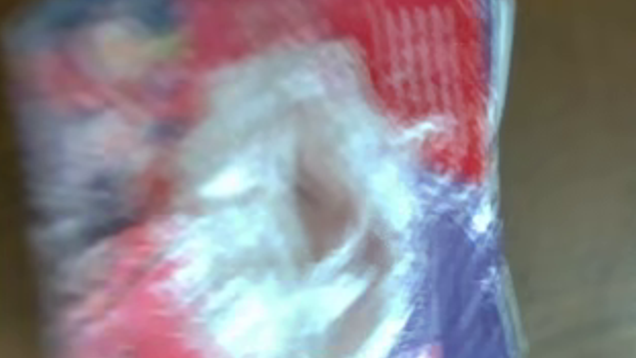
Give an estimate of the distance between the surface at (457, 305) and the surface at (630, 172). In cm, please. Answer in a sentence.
Between the surface at (457, 305) and the surface at (630, 172), the distance is 10.8 centimetres.

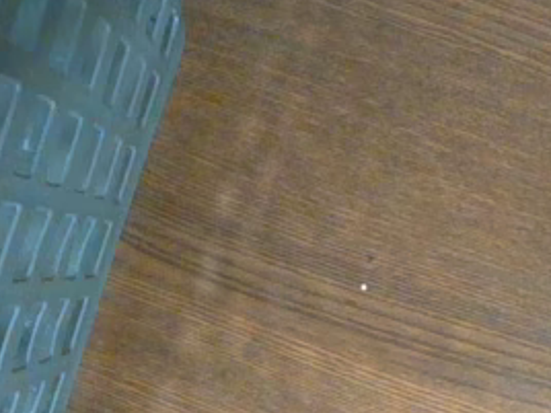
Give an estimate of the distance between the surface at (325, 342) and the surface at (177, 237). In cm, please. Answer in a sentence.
Between the surface at (325, 342) and the surface at (177, 237), the distance is 9.9 centimetres.

